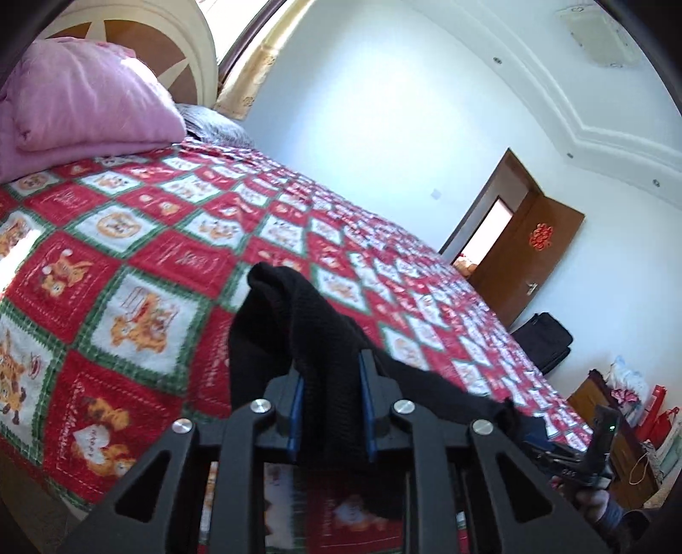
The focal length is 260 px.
Comparing how far the brown door located at <529, 256> and the spot at <301, 388> are from the camera, the farther is the brown door located at <529, 256>.
The direct distance between the spot at <301, 388> and the brown door located at <529, 256> works out to 3.24 m.
The real-world distance between the spot at <355, 178> and the spot at <545, 326> is approximately 2.40 m.
